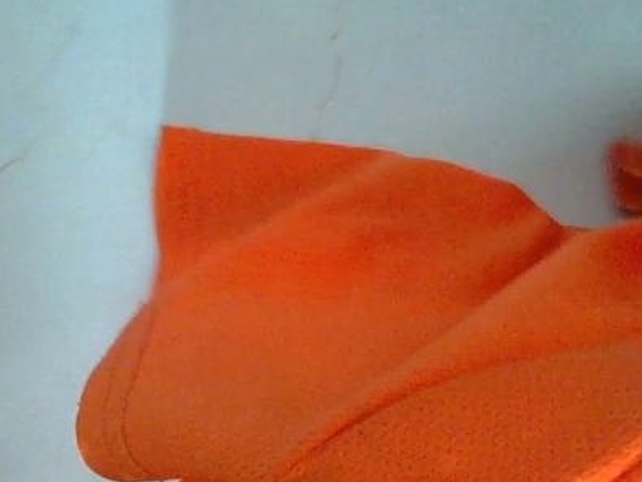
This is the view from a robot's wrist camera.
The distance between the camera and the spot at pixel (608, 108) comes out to thirty-four centimetres.
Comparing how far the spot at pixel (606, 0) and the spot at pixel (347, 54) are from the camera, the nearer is the spot at pixel (347, 54).
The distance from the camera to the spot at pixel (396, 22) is thirty-two centimetres.
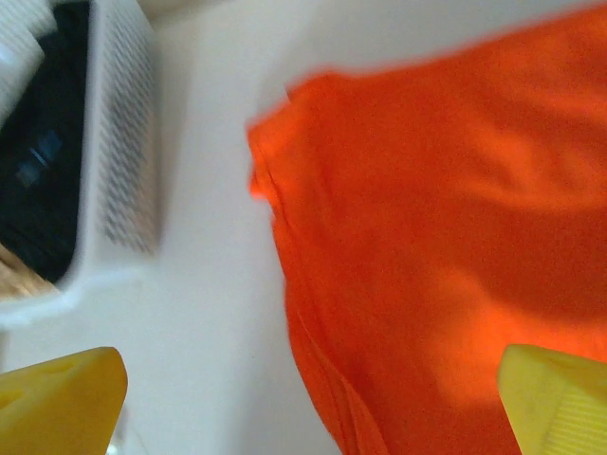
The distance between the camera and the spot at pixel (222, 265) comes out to thirty-three centimetres.
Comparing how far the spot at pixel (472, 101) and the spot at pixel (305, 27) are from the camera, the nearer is the spot at pixel (472, 101).
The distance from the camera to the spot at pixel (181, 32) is forty-one centimetres.
